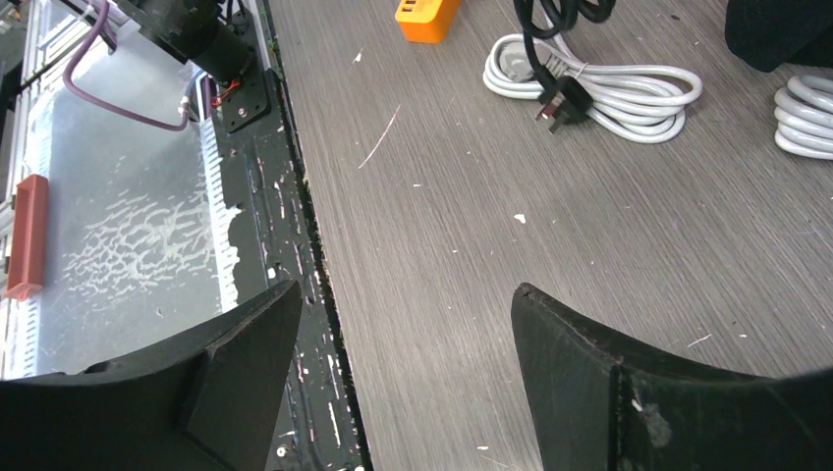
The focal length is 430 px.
The plug near (565,100) sits 260 mm from the gripper's fingertips.
